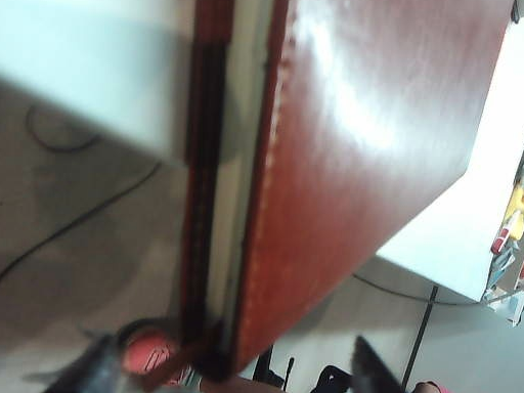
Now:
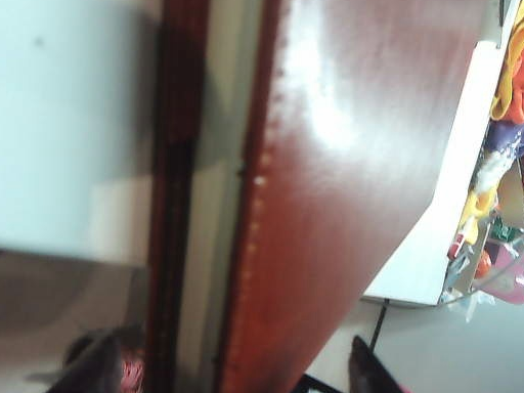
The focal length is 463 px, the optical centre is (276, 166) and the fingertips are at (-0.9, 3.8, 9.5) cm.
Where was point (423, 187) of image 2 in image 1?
[448, 158]
